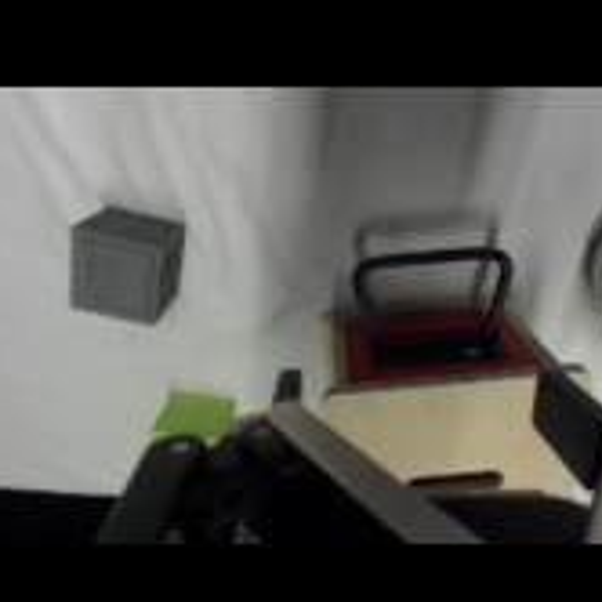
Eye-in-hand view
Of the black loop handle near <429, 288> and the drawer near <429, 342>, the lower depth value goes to the drawer.
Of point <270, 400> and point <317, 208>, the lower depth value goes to point <317, 208>.
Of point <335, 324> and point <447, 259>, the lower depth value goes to point <447, 259>.
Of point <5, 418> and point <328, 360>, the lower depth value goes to point <328, 360>.
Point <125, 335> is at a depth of 36.6 cm.
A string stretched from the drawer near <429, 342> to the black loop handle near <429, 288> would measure 6.1 cm.
